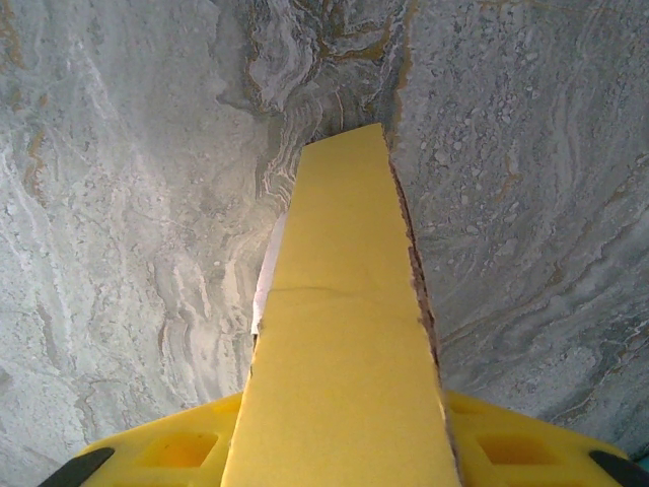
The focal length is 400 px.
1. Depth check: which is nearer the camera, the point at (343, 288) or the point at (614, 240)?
Should be the point at (343, 288).
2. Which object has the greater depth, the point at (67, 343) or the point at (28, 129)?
I'd go with the point at (67, 343).
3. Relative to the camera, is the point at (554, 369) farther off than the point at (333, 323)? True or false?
true
